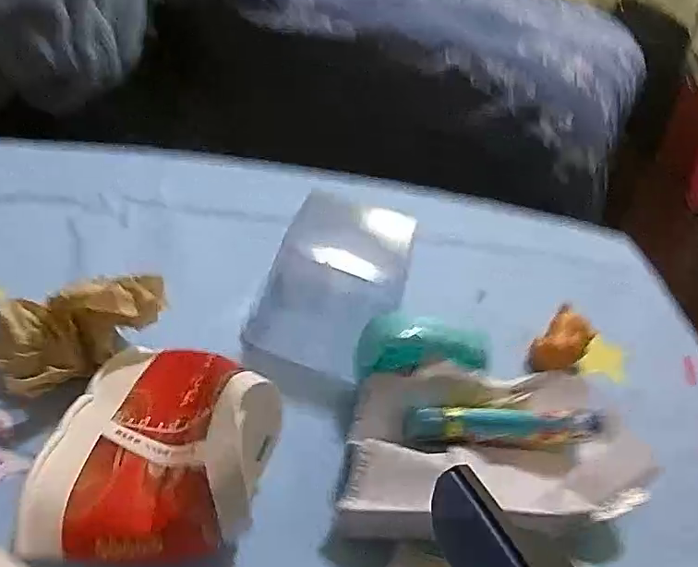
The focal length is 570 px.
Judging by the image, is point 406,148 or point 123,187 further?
point 406,148

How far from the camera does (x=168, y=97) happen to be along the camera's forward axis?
0.789 m

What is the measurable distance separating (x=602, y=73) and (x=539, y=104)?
0.202 metres

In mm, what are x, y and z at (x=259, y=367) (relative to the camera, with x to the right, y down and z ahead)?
(-36, 34, 229)

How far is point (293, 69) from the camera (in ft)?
2.240

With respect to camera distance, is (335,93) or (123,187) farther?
(335,93)

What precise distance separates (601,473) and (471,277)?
0.159 m

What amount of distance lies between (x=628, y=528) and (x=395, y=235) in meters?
0.167

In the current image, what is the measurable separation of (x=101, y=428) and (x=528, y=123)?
56.4 cm

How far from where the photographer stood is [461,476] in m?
0.106

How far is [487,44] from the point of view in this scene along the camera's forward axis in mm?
637

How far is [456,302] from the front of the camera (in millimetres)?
303

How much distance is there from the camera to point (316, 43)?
0.652 metres

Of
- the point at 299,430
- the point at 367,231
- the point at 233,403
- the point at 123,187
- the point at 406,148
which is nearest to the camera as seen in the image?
the point at 233,403

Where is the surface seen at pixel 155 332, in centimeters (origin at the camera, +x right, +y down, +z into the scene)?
(-8.0, 2.1, 22.6)

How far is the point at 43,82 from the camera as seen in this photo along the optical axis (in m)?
0.521

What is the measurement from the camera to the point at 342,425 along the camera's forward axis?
216 millimetres

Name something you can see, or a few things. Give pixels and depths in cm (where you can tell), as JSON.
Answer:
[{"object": "clear box", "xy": [333, 286]}, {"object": "red-and-white cup", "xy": [158, 462], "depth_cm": 14.1}]
